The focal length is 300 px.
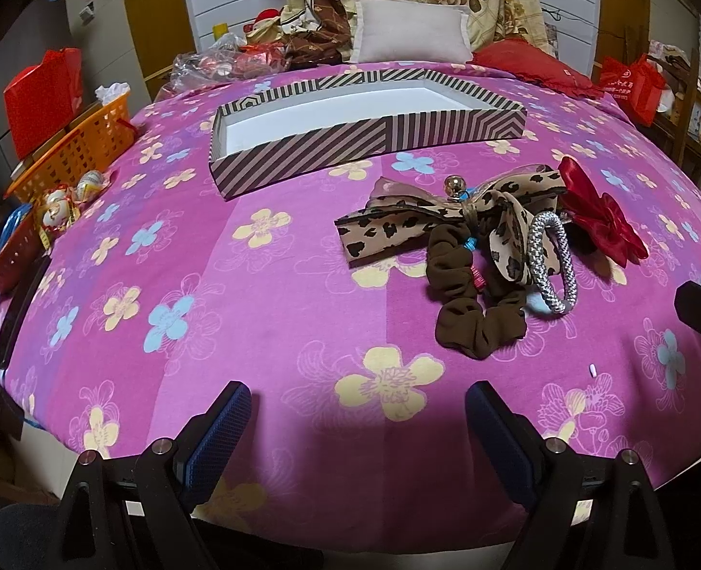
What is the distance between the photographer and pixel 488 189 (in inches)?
5.72

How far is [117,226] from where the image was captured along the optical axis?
240 millimetres

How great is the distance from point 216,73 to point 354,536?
1.135 meters

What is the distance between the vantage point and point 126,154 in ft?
1.388

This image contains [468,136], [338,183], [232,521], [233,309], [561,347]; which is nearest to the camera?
[232,521]

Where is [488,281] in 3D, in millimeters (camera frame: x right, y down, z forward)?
(67, -2, 133)

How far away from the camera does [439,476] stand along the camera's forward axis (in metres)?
0.094

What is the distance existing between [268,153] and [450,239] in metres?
0.153

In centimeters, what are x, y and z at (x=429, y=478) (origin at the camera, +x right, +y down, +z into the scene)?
(3.0, 7.4, 9.4)

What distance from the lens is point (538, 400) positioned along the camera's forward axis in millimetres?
107

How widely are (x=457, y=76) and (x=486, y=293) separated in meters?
0.599

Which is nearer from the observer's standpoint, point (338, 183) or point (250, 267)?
point (250, 267)

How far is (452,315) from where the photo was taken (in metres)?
0.128

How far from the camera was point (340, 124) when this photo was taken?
0.211 metres

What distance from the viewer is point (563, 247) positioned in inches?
5.65

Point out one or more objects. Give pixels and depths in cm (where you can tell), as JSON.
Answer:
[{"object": "silver braided hair tie", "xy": [552, 263]}, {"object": "red satin bow", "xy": [600, 215], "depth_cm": 14.0}, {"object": "grey pillow", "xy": [409, 28]}, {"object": "leopard-print bow", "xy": [435, 215], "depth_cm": 14.8}, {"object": "red basket", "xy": [8, 258]}, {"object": "orange basket", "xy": [76, 145]}]

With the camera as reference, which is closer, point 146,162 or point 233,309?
point 233,309

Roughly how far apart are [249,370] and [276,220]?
11.1 cm
